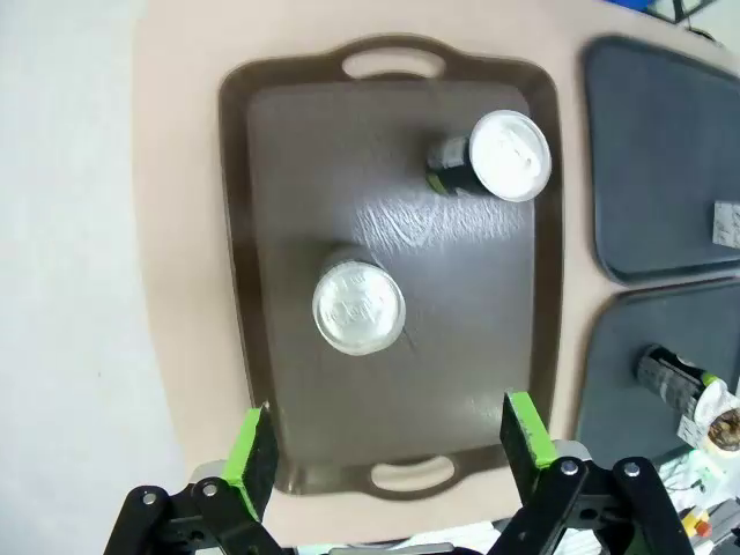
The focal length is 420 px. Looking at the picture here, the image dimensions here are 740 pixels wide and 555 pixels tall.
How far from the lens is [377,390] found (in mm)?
383

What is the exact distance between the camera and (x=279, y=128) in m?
0.313

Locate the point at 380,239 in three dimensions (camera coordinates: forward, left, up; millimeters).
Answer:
(347, -2, 50)

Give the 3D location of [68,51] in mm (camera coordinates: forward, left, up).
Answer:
(259, 287, 229)

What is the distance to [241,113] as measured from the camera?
11.91 inches

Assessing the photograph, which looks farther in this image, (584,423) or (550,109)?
(584,423)

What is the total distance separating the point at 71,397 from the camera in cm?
34.6

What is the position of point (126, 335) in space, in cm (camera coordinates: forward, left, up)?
(34.0, 23.4, -3.4)

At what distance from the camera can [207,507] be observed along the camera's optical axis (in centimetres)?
8.7

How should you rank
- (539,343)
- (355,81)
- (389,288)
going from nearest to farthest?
(389,288)
(355,81)
(539,343)

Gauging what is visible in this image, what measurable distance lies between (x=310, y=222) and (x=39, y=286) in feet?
0.918

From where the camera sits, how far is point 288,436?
38.4 cm

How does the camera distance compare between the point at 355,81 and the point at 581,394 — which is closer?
the point at 355,81

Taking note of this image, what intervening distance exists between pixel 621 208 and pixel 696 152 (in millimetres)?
150

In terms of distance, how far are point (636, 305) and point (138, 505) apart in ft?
1.560

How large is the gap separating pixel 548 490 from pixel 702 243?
492mm

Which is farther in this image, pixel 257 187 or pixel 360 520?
pixel 360 520

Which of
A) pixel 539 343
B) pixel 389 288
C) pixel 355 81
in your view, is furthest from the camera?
pixel 539 343

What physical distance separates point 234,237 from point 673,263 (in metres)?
0.464

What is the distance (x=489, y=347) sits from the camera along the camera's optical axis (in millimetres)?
388

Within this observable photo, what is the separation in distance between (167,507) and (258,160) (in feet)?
0.943

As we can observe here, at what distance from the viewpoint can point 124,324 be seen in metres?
0.337

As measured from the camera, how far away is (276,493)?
0.404m
